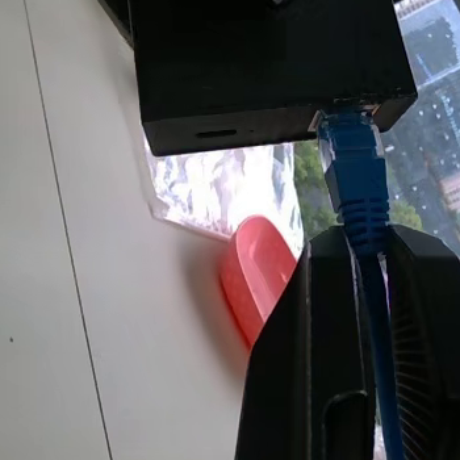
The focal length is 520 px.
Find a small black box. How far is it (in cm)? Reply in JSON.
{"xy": [238, 71], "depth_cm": 10.9}
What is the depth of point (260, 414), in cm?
6.1
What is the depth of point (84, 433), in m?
0.246
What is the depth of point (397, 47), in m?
0.116
